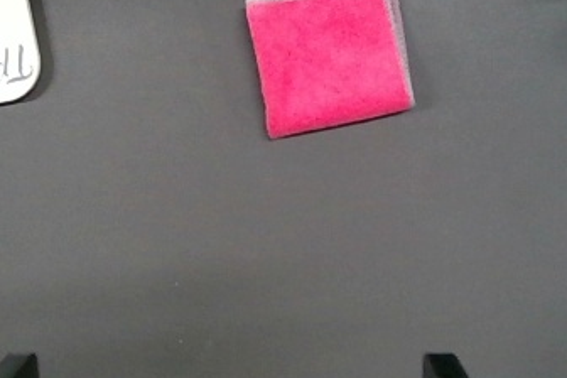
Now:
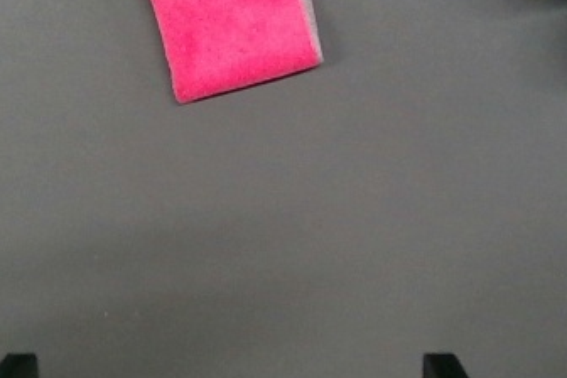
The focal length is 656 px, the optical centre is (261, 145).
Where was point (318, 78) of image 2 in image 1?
[407, 121]
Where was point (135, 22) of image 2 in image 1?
[234, 58]
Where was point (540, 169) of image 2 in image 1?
out of view
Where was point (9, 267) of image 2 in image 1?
[92, 287]
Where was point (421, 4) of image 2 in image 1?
[514, 55]
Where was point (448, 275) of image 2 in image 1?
[528, 329]
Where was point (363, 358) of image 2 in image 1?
out of view
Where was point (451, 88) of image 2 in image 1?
[540, 139]
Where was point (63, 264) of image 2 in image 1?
[144, 287]
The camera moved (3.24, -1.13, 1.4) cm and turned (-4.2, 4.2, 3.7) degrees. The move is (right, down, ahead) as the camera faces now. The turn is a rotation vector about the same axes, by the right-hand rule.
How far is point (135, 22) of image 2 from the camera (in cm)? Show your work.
Match in image 1: (234, 58)
Lens distortion: small
Without the rotation = (234, 58) rotated by (4.2, -4.2, -3.7) degrees = (178, 11)
Parallax in x = 178 - 135 = 43 px
Pixels from centre = 178 - 261 = -83 px
Depth = (focal length * move right - pixels from centre * move ahead) / parallax = (656 * 3.24 - (-83) * 1.4) / 43 = (2125.44 - (-116.2)) / 43 = 2241.64 / 43 = 52.1 cm
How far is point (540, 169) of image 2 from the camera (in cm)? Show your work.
Match in image 1: out of view, so can't triangulate
Estimated depth ≈ 53.6 cm
